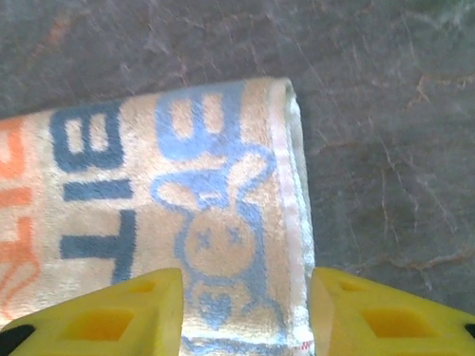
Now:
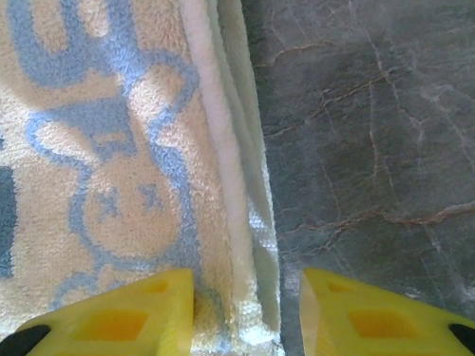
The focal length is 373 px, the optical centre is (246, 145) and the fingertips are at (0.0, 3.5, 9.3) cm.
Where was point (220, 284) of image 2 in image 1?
[280, 297]
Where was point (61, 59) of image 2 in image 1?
[186, 144]
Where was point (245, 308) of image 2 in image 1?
[298, 311]
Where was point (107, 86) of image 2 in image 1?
[215, 163]
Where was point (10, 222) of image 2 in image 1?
[131, 248]
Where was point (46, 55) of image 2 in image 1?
[177, 141]
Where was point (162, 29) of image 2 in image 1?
[258, 133]
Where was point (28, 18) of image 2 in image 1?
[168, 118]
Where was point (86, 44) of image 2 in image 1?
[205, 137]
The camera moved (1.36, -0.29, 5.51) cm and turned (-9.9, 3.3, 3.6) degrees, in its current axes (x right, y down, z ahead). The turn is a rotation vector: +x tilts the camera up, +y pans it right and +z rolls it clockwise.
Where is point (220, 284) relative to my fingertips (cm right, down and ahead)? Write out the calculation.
Match in image 1: (280, 297)
Lens distortion: small
Without the rotation = (280, 297) rotated by (9.9, -3.3, -3.6) degrees = (264, 224)
Parallax in y = 224 − 284 = -60 px
Pixels from centre = 224 − 145 = 79 px
Depth = (focal length × move down − pixels from centre × move ahead) ÷ parallax = (373 × (-0.29) − 79 × 5.51) ÷ (-60) = (-108.17 − 435.29) ÷ (-60) = -543.46 ÷ (-60) = 9.1 cm
Right of the camera = (x − centre x) × depth ÷ focal length = (220 − 246) × 9.1 ÷ 373 = -0.6 cm
Down from the camera = (y − centre y) × depth ÷ focal length = (284 − 145) × 9.1 ÷ 373 = 3.4 cm
From the fingertips = (right, down, depth) − fingertips = (-0.6, 3.4, 9.1) − (0.0, 3.5, 9.3) = (-0.6, -0.1, -0.2) cm
Would the fingertips close on that exact spot? yes
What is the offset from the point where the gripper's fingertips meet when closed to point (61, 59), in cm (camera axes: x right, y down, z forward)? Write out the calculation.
Match in image 1: (186, 144)
Lens distortion: small
Without the rotation = (186, 144) rotated by (9.9, -3.3, -3.6) degrees = (161, 83)
Parallax in x = 161 − 61 = 100 px
Pixels from centre = 161 − 246 = -85 px
Depth = (focal length × move right − pixels from centre × move ahead) ÷ parallax = (373 × 1.36 − (-85) × 5.51) ÷ 100 = (507.28 − (-468.35)) ÷ 100 = 975.63 ÷ 100 = 9.8 cm
Right of the camera = (x − centre x) × depth ÷ focal length = (61 − 246) × 9.8 ÷ 373 = -4.9 cm
Down from the camera = (y − centre y) × depth ÷ focal length = (59 − 145) × 9.8 ÷ 373 = -2.3 cm
From the fingertips = (right, down, depth) − fingertips = (-4.9, -2.3, 9.8) − (0.0, 3.5, 9.3) = (-4.9, -5.8, 0.5) cm
Would the fingertips close on that exact spot? no
